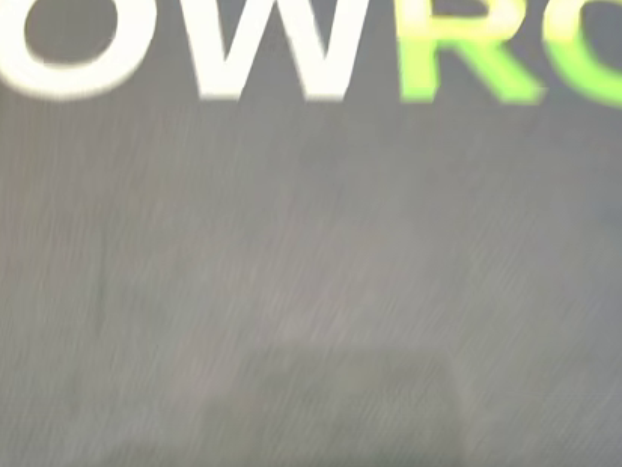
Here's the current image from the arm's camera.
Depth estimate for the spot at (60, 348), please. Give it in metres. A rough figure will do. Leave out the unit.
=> 0.13
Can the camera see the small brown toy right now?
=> no
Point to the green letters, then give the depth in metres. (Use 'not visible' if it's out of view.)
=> (600, 45), 0.16 m
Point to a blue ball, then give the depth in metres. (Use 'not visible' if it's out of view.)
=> not visible
